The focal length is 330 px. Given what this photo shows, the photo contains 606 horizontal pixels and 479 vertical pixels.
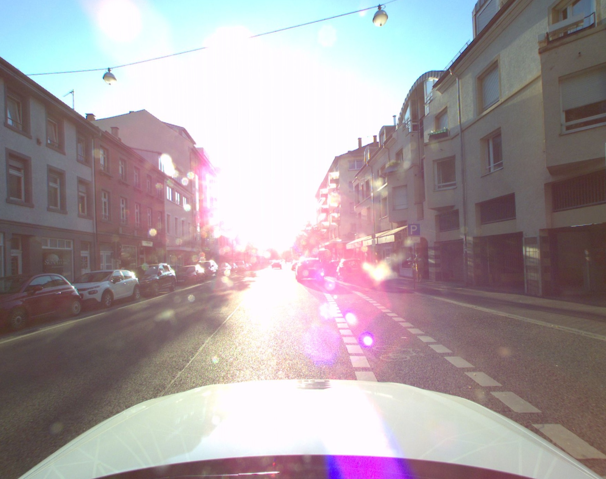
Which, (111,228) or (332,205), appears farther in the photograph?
(332,205)

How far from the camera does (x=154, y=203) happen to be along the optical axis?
96.3ft

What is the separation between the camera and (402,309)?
9.98 metres

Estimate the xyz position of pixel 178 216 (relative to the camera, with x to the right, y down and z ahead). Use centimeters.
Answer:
(-1351, -242, 3585)

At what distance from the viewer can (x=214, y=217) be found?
181 feet

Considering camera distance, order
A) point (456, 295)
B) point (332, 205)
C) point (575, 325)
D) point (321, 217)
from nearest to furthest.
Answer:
point (575, 325)
point (456, 295)
point (332, 205)
point (321, 217)

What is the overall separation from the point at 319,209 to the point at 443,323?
69.2 metres

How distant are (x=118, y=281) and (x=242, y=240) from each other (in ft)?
124

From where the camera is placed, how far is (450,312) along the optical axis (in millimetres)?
9058

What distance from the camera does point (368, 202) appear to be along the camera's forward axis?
111 ft

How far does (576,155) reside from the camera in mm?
9574

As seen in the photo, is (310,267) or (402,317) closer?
(402,317)

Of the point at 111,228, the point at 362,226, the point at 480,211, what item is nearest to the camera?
the point at 480,211

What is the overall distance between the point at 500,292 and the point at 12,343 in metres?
14.9

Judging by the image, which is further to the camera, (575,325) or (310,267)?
(310,267)

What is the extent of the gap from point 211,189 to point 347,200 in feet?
71.4

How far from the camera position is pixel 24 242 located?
48.2 feet

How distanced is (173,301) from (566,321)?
42.3ft

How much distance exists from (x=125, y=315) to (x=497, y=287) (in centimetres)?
1442

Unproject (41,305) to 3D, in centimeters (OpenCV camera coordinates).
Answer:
(-755, 188, 940)

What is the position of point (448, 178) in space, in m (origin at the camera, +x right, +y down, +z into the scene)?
(8.66, -3.59, 20.12)

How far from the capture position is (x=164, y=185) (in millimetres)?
31988

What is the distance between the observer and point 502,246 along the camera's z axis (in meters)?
16.1
